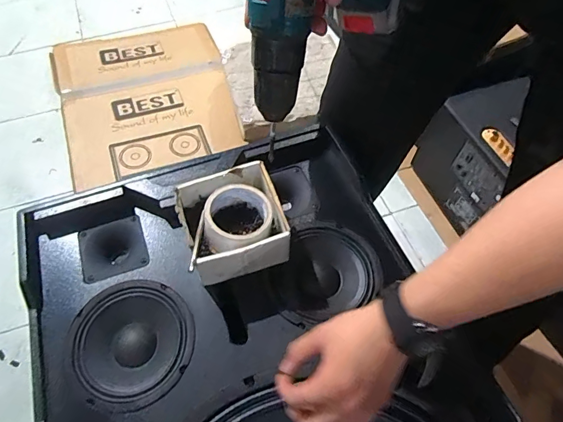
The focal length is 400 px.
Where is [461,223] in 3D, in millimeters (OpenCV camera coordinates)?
(489, 35, 1137)

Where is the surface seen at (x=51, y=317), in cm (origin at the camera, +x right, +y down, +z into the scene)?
(-30.1, 14.0, 50.2)

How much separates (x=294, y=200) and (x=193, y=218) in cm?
17.0

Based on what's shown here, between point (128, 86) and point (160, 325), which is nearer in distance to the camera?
point (160, 325)

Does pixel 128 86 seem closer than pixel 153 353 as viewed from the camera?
No

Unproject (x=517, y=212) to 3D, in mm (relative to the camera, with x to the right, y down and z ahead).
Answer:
(173, 1, 310)

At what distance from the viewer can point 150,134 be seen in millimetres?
1317

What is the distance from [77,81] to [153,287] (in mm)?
1198

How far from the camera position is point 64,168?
48.52 inches

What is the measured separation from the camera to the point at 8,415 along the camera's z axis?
2.989ft

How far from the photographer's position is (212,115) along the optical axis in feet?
4.569

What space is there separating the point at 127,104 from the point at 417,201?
3.344 ft

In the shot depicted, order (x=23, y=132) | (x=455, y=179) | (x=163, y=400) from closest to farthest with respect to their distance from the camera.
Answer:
(x=163, y=400) < (x=455, y=179) < (x=23, y=132)

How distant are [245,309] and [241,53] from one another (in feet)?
3.526

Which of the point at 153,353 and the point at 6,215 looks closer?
the point at 153,353

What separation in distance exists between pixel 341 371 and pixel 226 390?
0.549 feet

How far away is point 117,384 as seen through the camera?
0.479 m

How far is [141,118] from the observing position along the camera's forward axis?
1355 millimetres

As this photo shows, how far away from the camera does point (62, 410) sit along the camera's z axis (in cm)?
44.6

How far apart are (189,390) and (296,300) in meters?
0.178

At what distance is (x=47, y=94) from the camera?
1.444m

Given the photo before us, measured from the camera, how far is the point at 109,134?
129.8 cm

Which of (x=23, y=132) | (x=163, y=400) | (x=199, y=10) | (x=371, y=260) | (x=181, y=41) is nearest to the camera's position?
(x=163, y=400)
